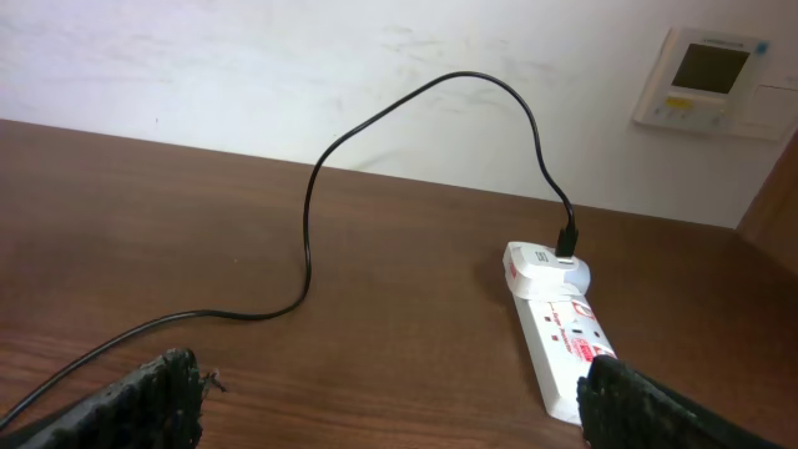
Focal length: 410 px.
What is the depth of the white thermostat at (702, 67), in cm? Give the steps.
Actual span ≈ 12.6 cm
Opposite edges: (693, 130), (708, 31)
Span in pixels = √((708 - 693)² + (130 - 31)²) = 100 px
Distance from the camera = focal length × actual span / span in pixels = 410 × 12.6 / 100 = 51.7 cm
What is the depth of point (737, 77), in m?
0.527
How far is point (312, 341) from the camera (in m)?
0.319
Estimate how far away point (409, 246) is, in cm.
46.2
